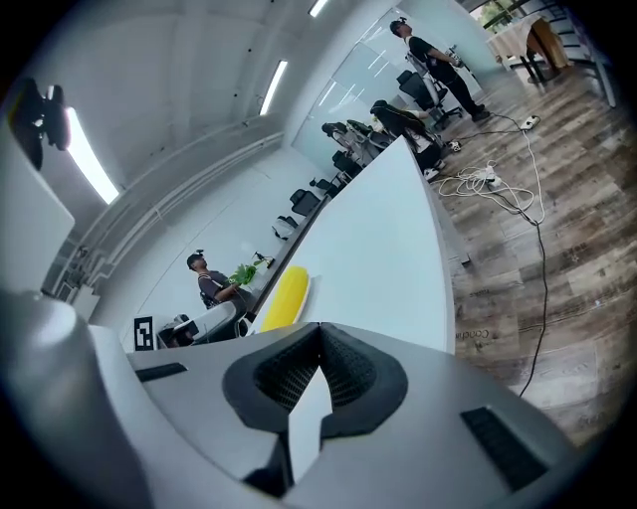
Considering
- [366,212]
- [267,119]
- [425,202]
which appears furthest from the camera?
[267,119]

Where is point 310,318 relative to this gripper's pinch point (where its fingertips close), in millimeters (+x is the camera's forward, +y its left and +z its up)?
(100, 7, -50)

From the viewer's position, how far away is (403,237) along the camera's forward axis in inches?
6.40

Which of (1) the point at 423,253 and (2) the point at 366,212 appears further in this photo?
(2) the point at 366,212

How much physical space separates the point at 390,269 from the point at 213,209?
140.37 inches

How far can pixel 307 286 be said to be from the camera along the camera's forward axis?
254 millimetres

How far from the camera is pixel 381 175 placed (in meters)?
0.382

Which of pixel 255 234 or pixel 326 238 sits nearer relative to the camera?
pixel 326 238

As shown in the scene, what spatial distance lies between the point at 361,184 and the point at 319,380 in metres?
0.551

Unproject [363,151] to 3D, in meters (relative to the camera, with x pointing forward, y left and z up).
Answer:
(2.277, -0.759, 1.655)

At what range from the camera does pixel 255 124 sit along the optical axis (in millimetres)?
3347

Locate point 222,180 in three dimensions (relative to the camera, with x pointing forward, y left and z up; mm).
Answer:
(3029, 2294, 1596)

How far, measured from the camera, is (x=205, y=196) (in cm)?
272.2

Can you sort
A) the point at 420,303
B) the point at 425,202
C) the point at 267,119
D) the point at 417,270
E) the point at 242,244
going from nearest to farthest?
1. the point at 420,303
2. the point at 417,270
3. the point at 425,202
4. the point at 242,244
5. the point at 267,119

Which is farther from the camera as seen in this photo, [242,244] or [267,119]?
[267,119]

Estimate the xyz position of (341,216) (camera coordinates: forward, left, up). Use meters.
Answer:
(0.457, -0.069, 0.098)

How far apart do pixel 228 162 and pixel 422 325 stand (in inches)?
151.66

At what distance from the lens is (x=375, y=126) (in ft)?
8.000

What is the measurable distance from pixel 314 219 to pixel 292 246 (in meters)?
0.337

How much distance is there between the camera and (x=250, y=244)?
292.4cm

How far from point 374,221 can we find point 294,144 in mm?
5031

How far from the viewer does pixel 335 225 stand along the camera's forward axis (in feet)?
1.466

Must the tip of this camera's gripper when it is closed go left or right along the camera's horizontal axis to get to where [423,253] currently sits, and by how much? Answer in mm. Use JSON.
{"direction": "right", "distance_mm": 103}

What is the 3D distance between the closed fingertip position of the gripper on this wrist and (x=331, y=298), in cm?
9.9

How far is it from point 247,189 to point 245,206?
19.62 inches

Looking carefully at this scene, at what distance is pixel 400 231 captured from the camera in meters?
0.173

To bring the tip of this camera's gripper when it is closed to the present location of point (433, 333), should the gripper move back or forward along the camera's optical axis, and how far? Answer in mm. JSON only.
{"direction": "back", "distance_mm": 32}
